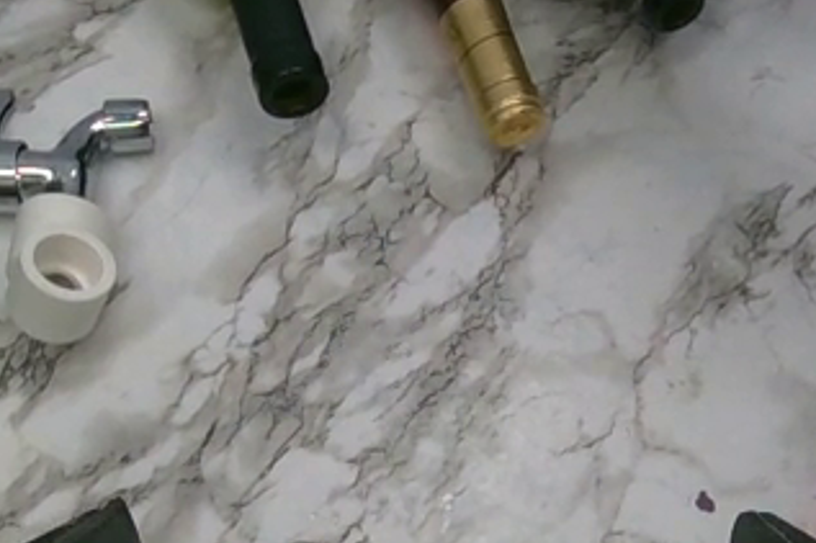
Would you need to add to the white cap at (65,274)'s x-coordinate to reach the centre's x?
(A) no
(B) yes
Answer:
B
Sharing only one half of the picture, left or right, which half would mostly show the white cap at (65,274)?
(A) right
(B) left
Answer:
B
